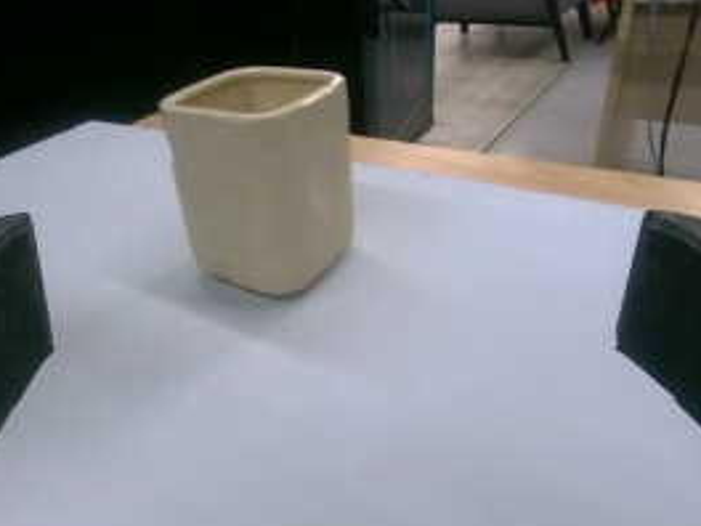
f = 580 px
Depth estimate for the point at (x=503, y=70), please. Give it in cm. 302.5
Depth of the point at (x=304, y=91) from the viewer, in cm? 32.8
distance from the point at (x=242, y=370) to the point at (x=503, y=70), in cm? 305.2
Give me the depth of the point at (x=242, y=370). Give it in cm. 27.9
How far is the point at (x=304, y=91) from the point at (x=65, y=503), in cm? 23.8
